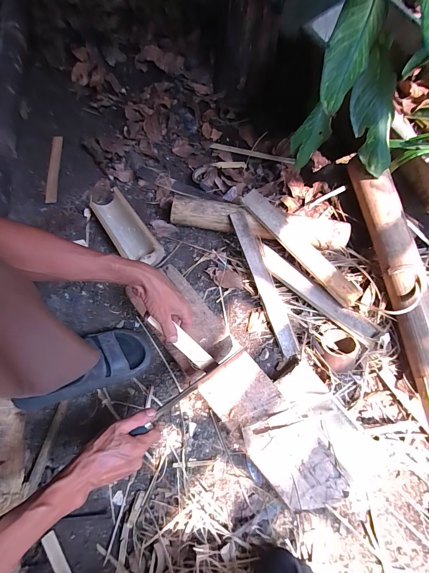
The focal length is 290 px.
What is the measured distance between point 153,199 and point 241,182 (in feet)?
0.820

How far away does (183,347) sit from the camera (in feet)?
1.663

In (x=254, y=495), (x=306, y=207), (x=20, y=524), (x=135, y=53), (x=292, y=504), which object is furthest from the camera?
(x=135, y=53)

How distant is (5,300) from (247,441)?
437mm

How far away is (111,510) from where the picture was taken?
51.4 cm

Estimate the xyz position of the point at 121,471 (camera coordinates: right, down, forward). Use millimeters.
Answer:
(-136, 272, 425)

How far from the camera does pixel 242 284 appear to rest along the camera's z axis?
680 millimetres

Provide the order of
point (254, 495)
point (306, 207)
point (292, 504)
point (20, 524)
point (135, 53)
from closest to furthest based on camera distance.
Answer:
point (20, 524) < point (292, 504) < point (254, 495) < point (306, 207) < point (135, 53)

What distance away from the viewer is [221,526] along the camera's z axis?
50.5 centimetres

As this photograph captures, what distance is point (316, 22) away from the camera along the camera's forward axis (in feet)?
2.569

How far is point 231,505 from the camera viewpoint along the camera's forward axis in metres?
0.527

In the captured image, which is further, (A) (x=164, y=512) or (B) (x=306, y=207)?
(B) (x=306, y=207)

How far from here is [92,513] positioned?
508mm

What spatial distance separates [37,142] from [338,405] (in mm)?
1070

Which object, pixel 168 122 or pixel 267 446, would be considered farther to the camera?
pixel 168 122

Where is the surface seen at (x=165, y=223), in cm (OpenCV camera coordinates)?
(-12.8, -16.4, 74.9)

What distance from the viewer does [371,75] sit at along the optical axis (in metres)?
0.575

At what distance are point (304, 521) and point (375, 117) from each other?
2.617ft

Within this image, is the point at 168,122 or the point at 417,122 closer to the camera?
the point at 417,122

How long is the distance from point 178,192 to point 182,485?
0.674 meters

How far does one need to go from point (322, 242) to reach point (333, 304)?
15.3 cm

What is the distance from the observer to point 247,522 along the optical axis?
50.8 centimetres

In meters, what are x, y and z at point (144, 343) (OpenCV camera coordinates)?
(-0.146, 0.119, 0.604)
